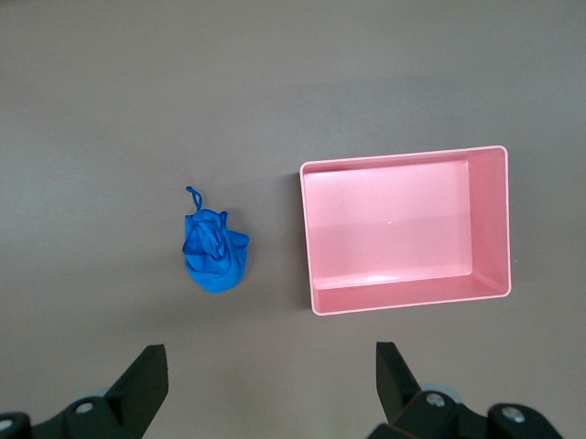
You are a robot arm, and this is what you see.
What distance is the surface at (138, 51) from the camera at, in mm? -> I'd say 594 mm.
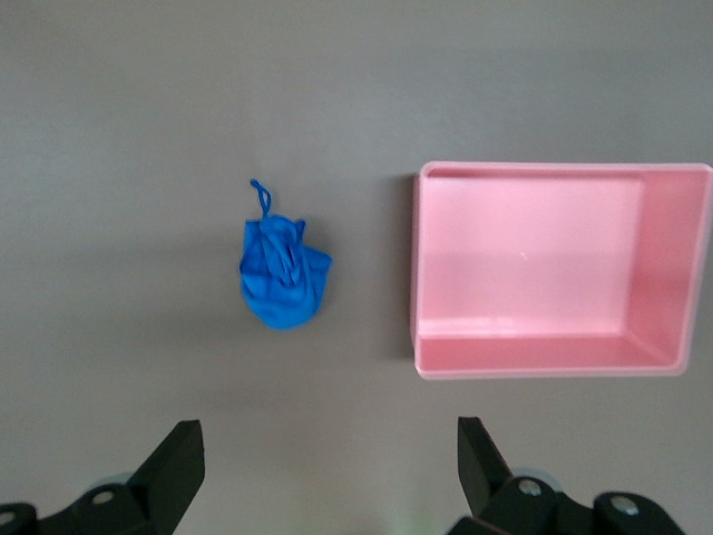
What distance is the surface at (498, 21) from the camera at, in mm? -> I'd say 505 mm.
